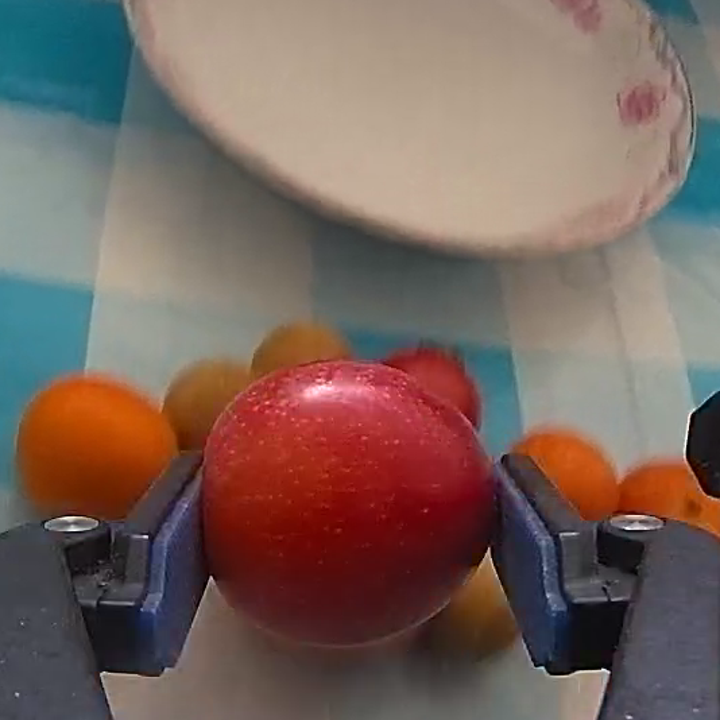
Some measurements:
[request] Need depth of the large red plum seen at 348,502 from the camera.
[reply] approximately 12.9 cm
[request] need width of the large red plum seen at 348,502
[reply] approximately 4.0 cm
